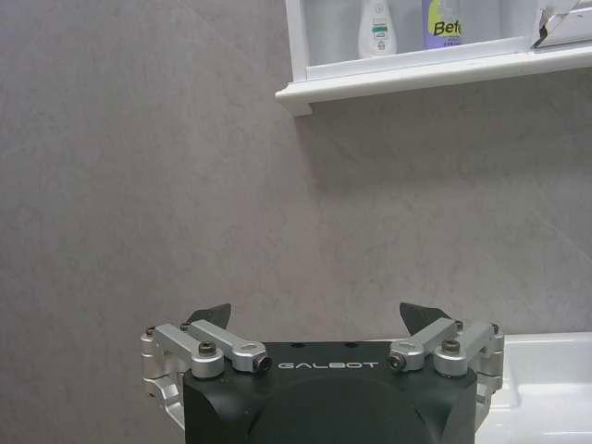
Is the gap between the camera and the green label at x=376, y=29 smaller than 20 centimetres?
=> No
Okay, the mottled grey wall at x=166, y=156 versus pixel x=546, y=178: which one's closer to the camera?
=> Pixel x=546, y=178
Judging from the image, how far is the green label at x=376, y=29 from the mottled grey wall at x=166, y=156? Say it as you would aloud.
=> Thirty-seven centimetres
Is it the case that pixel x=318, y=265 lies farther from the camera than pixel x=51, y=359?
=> No
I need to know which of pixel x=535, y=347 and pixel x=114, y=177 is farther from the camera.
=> Pixel x=114, y=177
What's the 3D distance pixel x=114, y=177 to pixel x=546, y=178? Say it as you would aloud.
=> Sixty-seven centimetres
